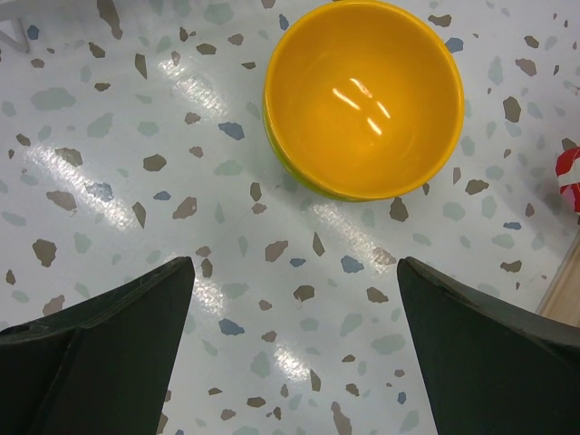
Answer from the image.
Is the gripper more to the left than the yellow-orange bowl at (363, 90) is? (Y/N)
Y.

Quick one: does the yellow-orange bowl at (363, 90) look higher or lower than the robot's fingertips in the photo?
Higher.

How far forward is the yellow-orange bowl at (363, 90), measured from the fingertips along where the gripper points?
135 millimetres.

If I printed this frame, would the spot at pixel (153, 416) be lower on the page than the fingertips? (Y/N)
Y.

